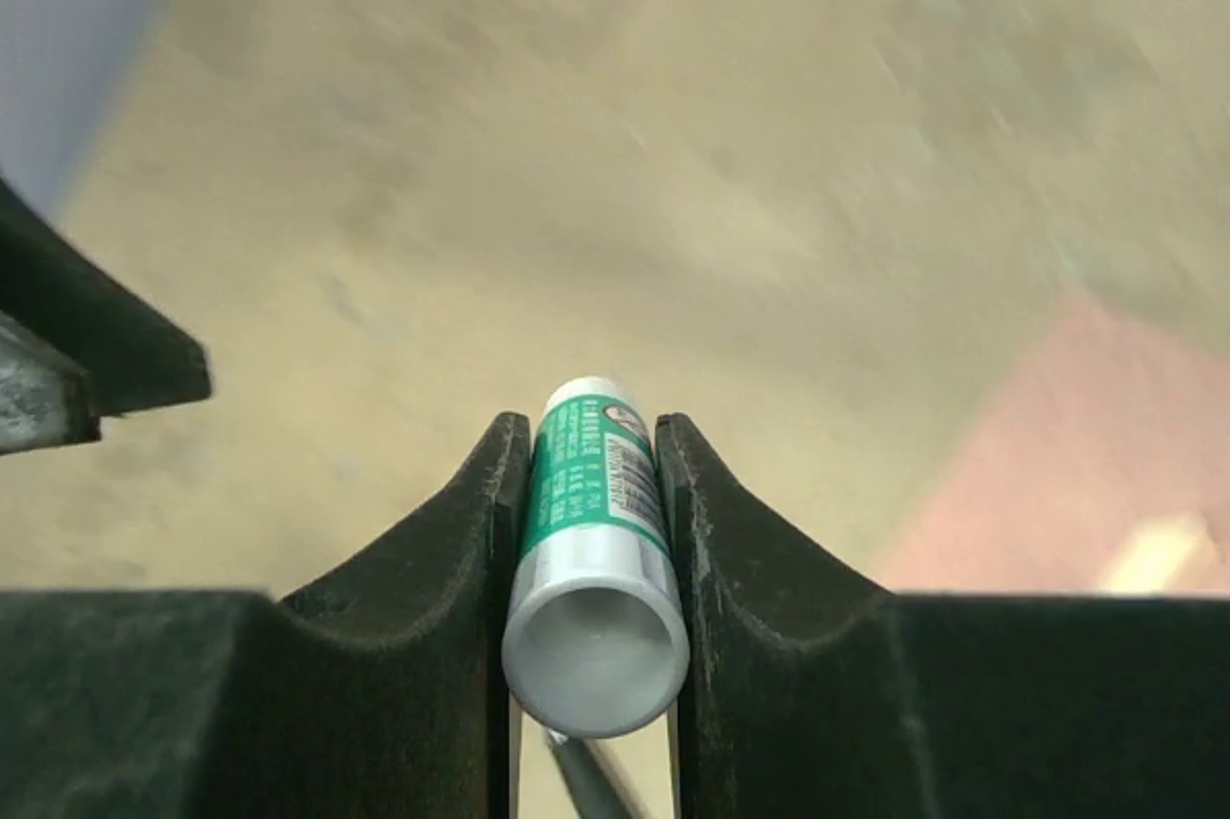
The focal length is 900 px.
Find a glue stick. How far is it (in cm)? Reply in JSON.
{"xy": [598, 653], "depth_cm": 9.4}
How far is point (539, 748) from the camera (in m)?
0.349
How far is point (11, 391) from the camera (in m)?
0.154
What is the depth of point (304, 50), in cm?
53.9
